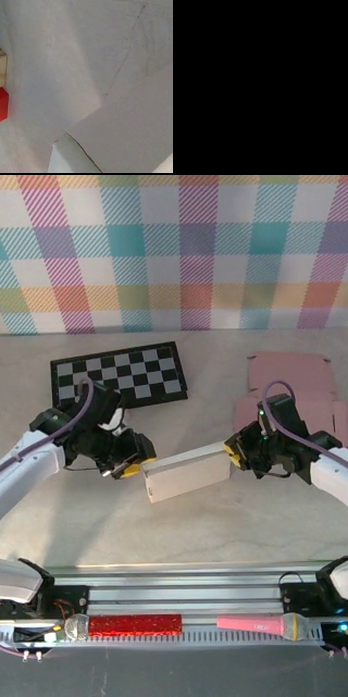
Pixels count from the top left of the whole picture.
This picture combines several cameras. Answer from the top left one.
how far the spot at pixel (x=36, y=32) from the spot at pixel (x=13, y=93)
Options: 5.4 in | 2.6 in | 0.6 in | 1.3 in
5.4 in
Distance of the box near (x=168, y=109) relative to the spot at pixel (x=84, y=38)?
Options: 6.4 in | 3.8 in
6.4 in
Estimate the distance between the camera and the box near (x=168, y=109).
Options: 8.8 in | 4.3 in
4.3 in
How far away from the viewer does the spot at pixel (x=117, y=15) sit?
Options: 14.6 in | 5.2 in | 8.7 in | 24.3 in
8.7 in
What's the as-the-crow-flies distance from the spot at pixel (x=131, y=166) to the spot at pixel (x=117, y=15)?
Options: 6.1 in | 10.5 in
6.1 in
